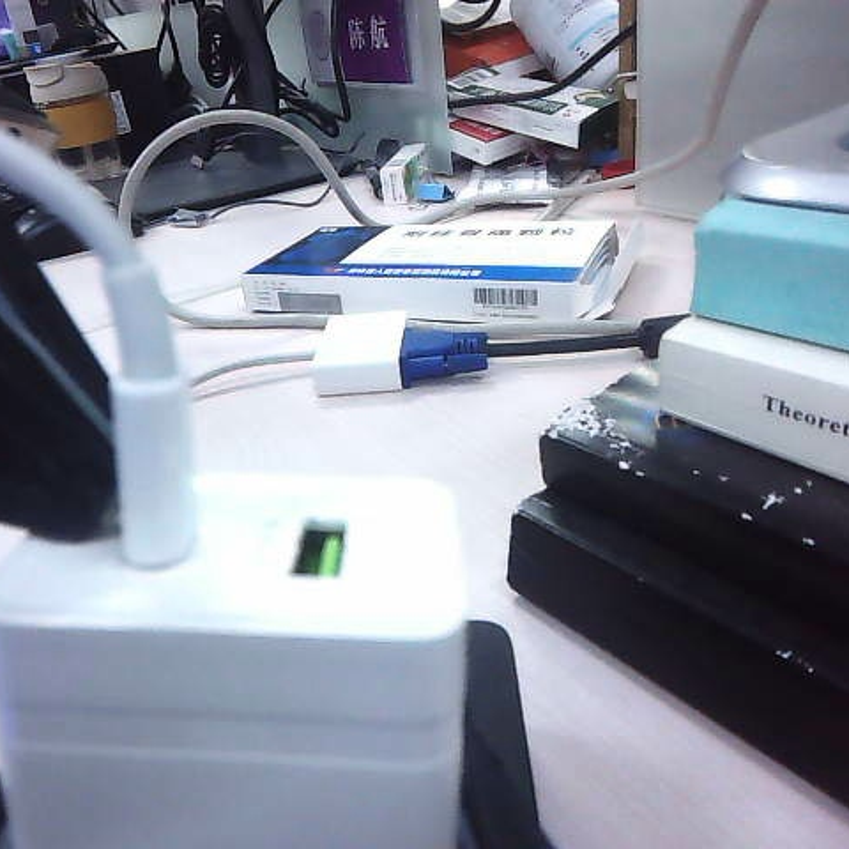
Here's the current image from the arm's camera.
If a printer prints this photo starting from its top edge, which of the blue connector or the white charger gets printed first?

the blue connector

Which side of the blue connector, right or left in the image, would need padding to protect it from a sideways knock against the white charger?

left

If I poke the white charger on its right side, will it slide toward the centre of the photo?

no

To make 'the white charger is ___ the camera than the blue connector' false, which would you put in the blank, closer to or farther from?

farther from

